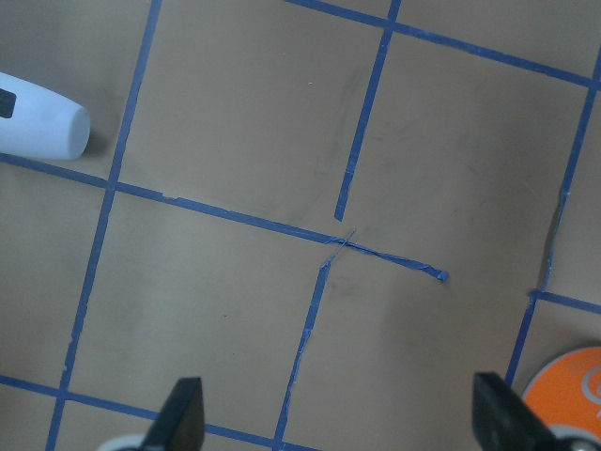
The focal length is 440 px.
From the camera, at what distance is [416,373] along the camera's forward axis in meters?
0.49

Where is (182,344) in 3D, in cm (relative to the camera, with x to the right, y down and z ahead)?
(-12.9, 12.8, 47.4)

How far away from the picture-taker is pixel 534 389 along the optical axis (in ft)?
1.57

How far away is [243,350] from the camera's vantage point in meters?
0.48

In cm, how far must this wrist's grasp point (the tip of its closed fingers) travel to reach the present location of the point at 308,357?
33.1

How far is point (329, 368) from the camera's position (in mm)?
482

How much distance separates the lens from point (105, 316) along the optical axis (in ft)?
1.54

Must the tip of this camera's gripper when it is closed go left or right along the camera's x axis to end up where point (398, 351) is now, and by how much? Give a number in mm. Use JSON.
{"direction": "right", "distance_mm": 95}

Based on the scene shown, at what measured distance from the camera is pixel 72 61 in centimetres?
45.5

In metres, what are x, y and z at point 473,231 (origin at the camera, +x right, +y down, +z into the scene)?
(0.189, 0.005, 0.480)

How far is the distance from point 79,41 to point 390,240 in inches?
15.36

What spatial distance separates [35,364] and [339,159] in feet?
1.30

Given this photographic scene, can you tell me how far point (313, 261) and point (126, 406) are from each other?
0.849 feet

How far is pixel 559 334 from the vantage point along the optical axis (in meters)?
0.49

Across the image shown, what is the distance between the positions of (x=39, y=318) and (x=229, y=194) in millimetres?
243

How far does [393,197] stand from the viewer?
18.69 inches

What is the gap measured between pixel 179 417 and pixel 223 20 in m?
0.43

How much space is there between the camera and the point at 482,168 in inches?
18.77

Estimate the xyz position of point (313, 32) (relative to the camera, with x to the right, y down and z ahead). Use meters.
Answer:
(0.012, -0.206, 0.462)

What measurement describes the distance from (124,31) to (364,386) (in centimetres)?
46.1

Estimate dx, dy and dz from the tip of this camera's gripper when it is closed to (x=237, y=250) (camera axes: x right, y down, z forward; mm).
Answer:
(-82, -33, 311)

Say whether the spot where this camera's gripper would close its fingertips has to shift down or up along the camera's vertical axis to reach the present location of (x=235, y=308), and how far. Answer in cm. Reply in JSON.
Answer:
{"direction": "down", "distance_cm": 3.1}
